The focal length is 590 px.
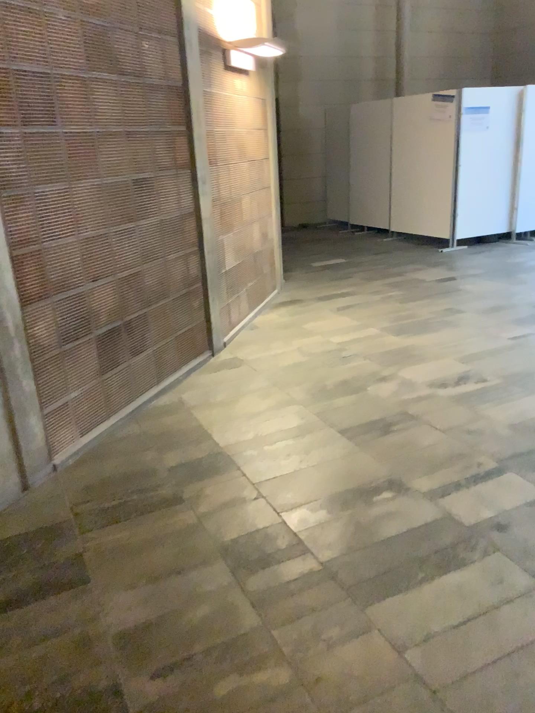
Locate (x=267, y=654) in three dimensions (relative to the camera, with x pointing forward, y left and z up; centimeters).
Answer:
(178, 0, -92)

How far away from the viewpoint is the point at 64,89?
109 inches

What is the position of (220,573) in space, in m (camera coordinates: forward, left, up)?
(2.12, 0.17, -0.81)

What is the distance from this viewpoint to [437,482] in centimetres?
261

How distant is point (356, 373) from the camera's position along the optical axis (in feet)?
12.7

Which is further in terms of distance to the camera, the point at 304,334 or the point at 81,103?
the point at 304,334

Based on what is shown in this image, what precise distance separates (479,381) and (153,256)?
6.99ft

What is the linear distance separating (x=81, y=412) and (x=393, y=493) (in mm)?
1612

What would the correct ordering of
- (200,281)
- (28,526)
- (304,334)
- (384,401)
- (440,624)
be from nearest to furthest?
1. (440,624)
2. (28,526)
3. (384,401)
4. (200,281)
5. (304,334)

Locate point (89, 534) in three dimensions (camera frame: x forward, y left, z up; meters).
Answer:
(2.39, 0.71, -0.75)

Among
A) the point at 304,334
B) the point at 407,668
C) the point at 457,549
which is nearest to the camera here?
the point at 407,668

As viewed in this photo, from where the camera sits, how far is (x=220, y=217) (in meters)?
4.49

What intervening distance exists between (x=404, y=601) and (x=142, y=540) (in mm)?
1022

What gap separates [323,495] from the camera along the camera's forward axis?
256 centimetres

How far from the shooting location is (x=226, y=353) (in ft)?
14.3

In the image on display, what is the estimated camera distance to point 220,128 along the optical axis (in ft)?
14.5

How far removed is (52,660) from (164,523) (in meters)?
0.70

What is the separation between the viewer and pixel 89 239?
3.01 meters

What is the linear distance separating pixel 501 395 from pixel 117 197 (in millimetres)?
2436

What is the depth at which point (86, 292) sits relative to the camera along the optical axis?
3025 mm

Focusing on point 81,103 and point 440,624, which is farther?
point 81,103

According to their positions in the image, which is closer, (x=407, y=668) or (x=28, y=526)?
(x=407, y=668)

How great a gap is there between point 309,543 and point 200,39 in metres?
3.37
